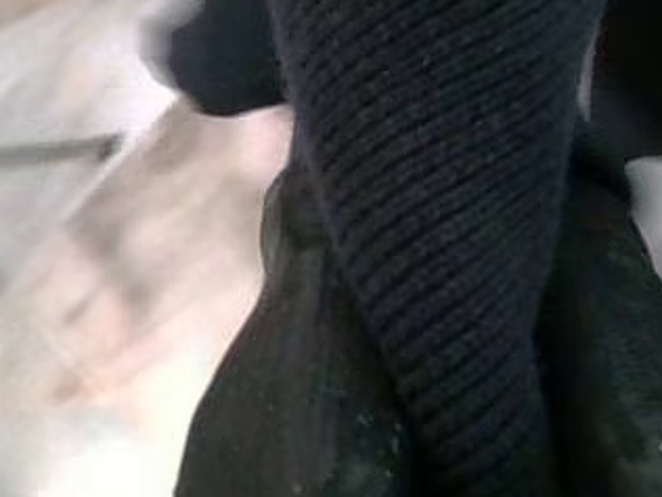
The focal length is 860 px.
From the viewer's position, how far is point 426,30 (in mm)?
57

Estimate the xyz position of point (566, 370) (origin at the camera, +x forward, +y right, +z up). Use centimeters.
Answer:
(6.2, 1.7, -0.9)

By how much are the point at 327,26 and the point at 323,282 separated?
0.063 feet

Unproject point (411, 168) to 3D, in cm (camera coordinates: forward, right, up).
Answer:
(5.8, 0.6, 0.6)

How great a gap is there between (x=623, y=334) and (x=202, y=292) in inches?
33.20

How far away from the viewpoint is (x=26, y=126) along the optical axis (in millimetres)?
1039

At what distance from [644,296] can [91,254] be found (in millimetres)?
915

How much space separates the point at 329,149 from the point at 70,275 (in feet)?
2.990

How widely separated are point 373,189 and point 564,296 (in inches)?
0.73

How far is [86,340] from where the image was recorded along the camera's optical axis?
891mm

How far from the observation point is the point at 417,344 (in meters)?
0.059

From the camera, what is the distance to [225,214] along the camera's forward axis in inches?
36.50

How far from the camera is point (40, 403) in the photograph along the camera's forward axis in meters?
0.870

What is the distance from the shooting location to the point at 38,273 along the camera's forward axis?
93.8 cm

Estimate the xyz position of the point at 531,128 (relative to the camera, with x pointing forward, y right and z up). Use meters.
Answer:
(0.059, 0.014, 0.008)

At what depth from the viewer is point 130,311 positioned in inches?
35.26

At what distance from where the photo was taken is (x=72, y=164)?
997mm
